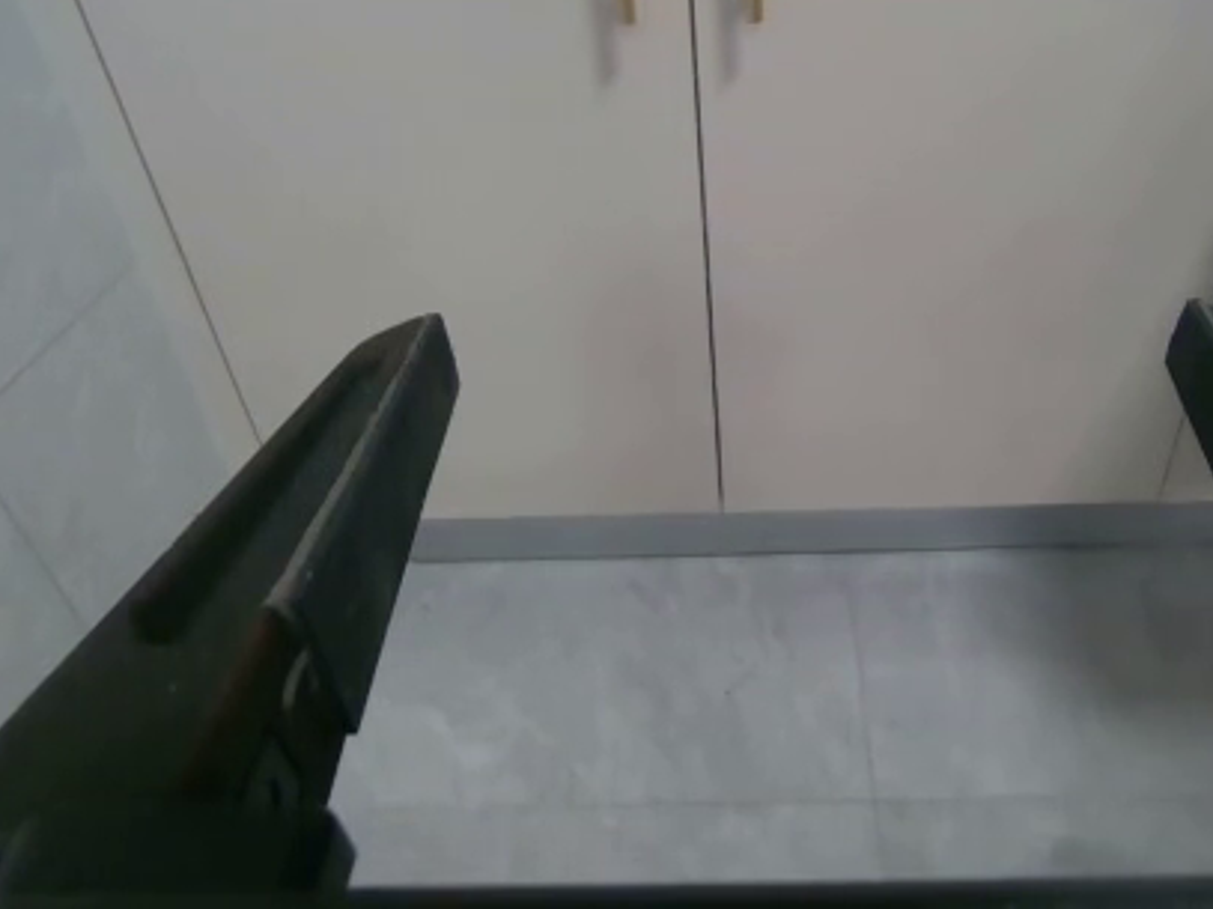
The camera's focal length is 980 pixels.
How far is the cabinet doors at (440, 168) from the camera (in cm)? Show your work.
Physical size ~ 40.0 cm
Opposite edges: (157, 185), (699, 154)
Apparent size = sqrt((699 - 157)**2 + (185 - 154)**2) = 543 px
Depth = focal length * physical size / apparent size = 980 * 40.0 / 543 = 72.2 cm
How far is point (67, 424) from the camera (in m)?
0.673
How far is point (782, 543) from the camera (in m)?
1.023
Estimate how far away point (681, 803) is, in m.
0.824
